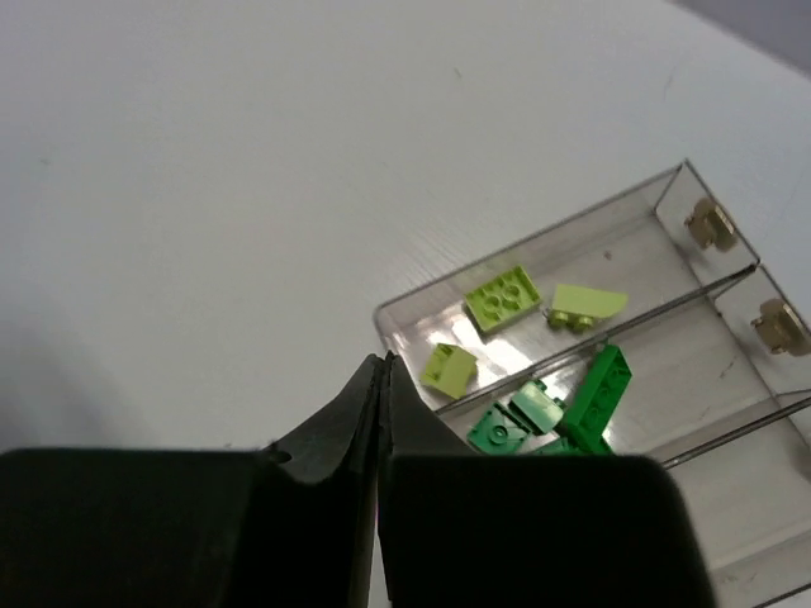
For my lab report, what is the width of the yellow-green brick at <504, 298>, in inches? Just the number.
1.4
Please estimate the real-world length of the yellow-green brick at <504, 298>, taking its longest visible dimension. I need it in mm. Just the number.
50
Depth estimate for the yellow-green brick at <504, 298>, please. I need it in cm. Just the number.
35.2
